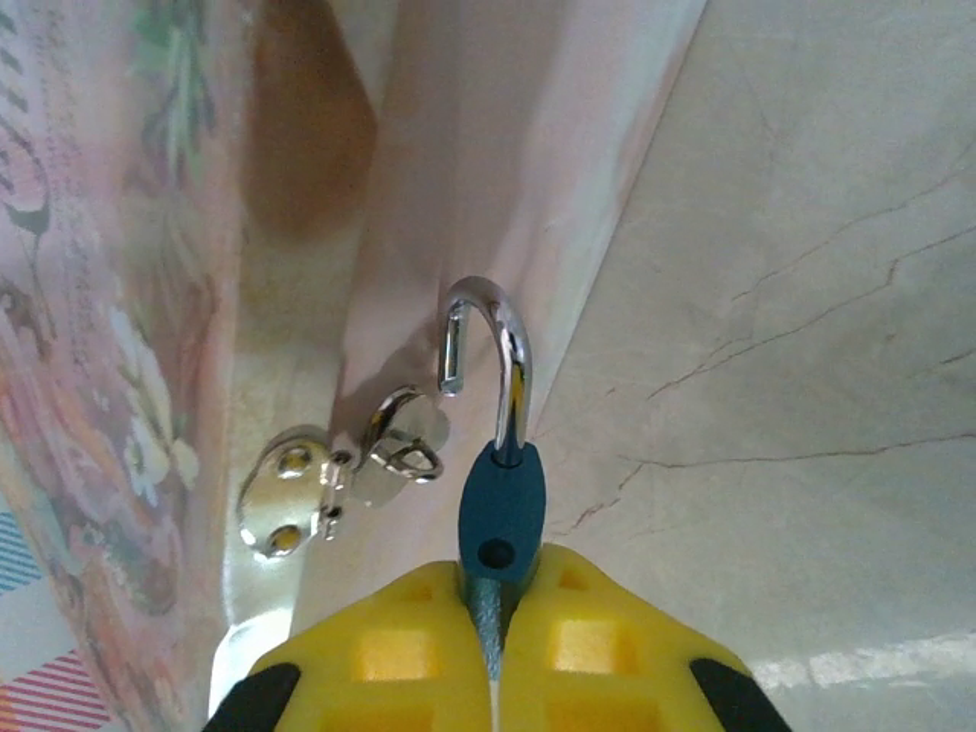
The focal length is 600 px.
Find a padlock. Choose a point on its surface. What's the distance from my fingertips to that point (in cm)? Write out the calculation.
Where the fingertips would meet: pixel (490, 594), depth ≈ 9.3 cm
Padlock: pixel (504, 499), depth ≈ 8.4 cm
Ahead = object depth - fingertip depth = 8.4 - 9.3 = -0.9 cm
Right of the fingertips ≈ 0.2 cm
Down from the fingertips ≈ -1.7 cm
Total distance = √(ahead² + right² + down²) = √((-0.9)² + 0.2² + (-1.7)²) = 1.9 cm
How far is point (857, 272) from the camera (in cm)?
9.8
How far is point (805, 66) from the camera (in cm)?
9.6
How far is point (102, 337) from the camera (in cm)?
9.7
